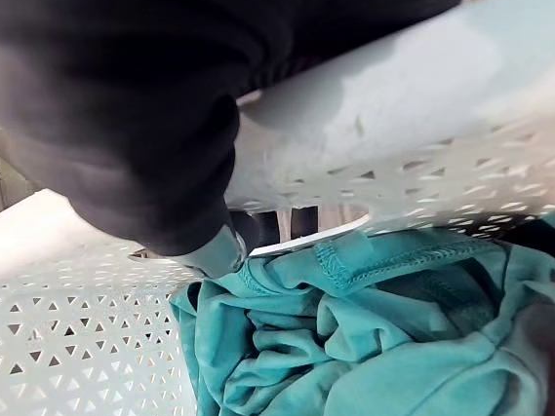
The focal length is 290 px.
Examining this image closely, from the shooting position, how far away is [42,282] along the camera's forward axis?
15.2cm

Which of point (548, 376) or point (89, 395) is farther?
point (89, 395)

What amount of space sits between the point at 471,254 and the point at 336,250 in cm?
6.0

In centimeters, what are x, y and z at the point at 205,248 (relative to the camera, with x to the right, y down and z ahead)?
(-1.9, 1.1, 7.8)

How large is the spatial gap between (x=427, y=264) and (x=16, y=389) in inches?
8.45

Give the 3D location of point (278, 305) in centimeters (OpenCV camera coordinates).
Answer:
(0.1, 5.3, 15.8)

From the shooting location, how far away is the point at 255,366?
156mm

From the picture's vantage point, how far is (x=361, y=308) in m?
0.130

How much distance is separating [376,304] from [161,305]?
0.165 metres

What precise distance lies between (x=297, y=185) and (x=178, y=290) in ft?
0.596

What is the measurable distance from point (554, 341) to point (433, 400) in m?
0.051

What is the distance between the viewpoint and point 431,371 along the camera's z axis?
10.5 cm

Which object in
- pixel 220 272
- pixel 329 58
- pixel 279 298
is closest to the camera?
pixel 329 58

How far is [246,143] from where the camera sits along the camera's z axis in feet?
0.233

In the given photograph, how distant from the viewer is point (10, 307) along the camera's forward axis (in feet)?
0.490

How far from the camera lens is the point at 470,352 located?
0.103 m

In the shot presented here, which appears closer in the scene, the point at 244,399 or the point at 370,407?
the point at 370,407

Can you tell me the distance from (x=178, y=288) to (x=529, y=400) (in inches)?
8.26

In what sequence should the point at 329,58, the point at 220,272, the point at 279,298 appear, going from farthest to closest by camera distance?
the point at 279,298 > the point at 220,272 > the point at 329,58

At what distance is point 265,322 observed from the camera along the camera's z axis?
166 millimetres

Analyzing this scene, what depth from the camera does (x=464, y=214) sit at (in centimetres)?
12.6

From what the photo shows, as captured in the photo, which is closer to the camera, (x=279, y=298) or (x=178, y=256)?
(x=178, y=256)

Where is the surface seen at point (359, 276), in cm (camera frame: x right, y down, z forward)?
(3.8, 3.1, 13.3)
